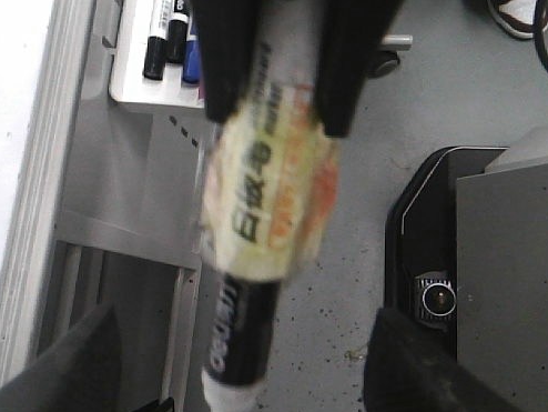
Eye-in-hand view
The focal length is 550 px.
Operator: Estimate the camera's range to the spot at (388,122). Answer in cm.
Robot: About 108.8 cm from the camera.
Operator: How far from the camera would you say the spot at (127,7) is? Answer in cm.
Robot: About 41.4 cm from the camera.
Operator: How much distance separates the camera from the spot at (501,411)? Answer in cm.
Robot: 8.0 cm, roughly.
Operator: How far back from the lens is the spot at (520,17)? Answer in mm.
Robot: It's roughly 1064 mm from the lens.
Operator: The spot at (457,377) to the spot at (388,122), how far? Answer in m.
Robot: Looks like 1.036 m.
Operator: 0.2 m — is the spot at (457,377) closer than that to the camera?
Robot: yes
